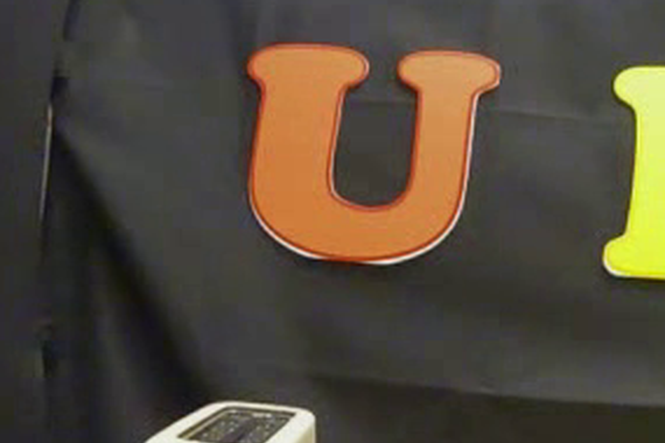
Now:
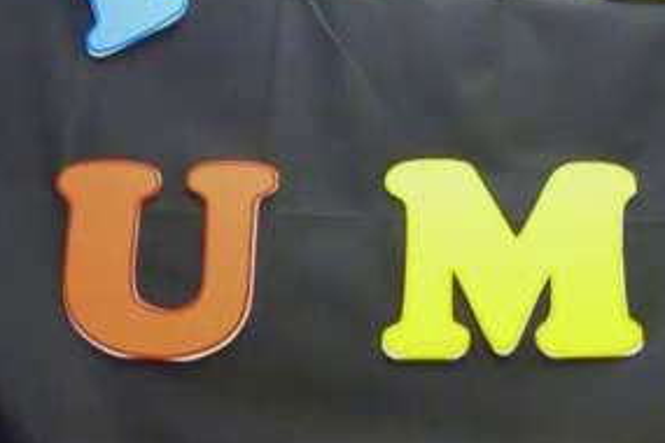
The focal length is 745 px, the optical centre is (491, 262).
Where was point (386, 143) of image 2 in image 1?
[614, 47]
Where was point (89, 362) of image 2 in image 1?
[273, 262]
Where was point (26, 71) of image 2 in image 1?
out of view
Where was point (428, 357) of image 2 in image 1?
[650, 276]
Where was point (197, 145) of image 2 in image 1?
[409, 35]
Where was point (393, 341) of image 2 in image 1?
[615, 256]
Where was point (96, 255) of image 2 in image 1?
[290, 144]
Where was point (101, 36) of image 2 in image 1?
out of view
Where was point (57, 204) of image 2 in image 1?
[248, 88]
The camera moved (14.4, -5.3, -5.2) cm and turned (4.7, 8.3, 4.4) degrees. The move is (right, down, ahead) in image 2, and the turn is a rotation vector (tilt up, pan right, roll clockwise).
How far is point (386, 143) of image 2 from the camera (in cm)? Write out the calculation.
In image 1: (614, 47)
Lens distortion: too large to triangulate
Depth by eye ~ 95.5 cm
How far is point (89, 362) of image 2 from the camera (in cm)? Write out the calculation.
In image 1: (273, 262)
Lens distortion: too large to triangulate
Depth by eye ~ 84.6 cm
